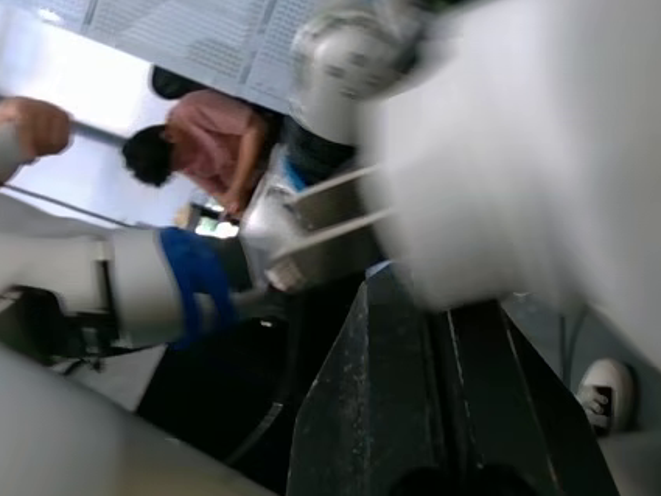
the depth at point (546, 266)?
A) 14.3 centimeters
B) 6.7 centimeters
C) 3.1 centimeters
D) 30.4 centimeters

B

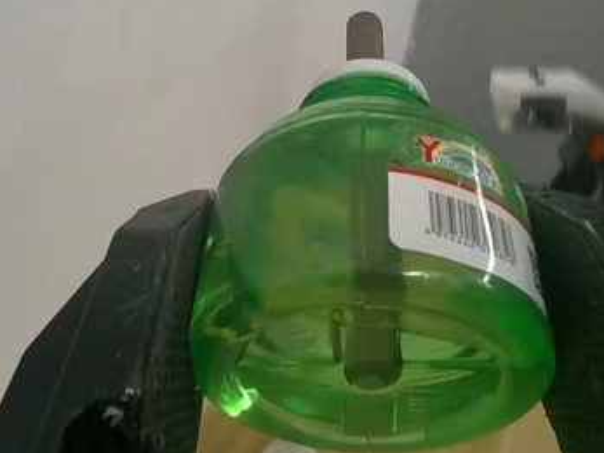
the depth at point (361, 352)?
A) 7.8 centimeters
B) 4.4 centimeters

A

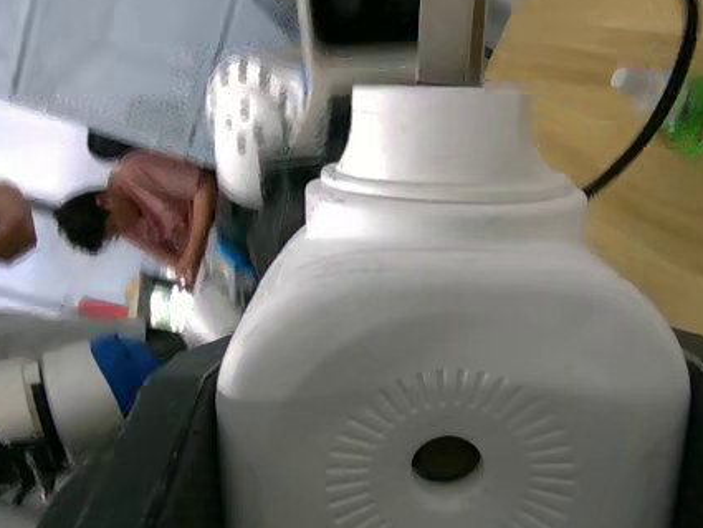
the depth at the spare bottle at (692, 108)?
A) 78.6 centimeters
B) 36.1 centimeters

B

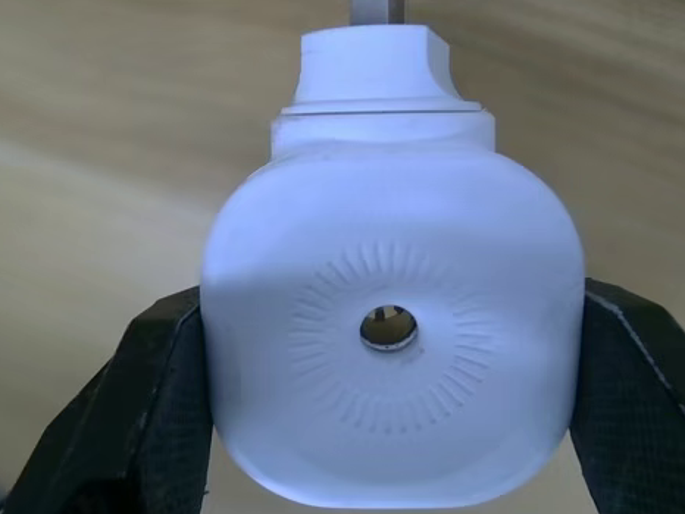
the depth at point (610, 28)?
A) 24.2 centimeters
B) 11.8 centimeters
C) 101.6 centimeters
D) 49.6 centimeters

B

